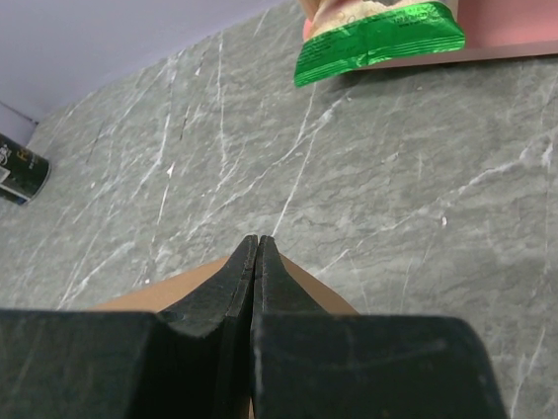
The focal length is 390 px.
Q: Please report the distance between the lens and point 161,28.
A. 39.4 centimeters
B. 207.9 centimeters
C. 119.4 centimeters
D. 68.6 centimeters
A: D
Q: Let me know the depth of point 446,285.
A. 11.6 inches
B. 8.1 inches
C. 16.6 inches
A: A
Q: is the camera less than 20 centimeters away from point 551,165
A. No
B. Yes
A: A
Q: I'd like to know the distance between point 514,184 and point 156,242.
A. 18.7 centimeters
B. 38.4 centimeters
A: B
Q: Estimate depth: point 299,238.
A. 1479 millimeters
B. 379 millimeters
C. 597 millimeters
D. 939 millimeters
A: B
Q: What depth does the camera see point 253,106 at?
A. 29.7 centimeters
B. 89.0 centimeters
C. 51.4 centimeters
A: C
